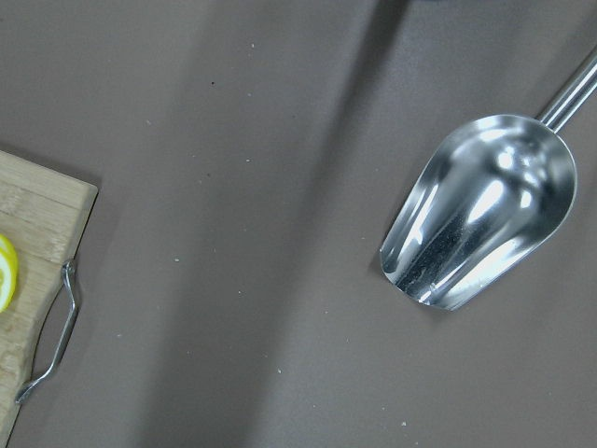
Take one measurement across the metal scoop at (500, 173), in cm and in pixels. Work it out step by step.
Actual size ≈ 9.6 cm
Edges: (463, 126), (549, 236)
Apparent size = √((549 − 463)² + (236 − 126)²) = 140 px
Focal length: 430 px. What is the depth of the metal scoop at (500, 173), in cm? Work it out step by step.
Depth = focal length × actual size / apparent size = 430 × 9.6 / 140 = 29.5 cm
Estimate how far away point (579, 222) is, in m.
0.330
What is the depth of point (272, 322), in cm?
33.5
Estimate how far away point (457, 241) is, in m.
0.309
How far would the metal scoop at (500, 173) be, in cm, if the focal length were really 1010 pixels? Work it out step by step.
Depth = focal length × actual size / apparent size = 1010 × 9.6 / 140 = 69.3 cm
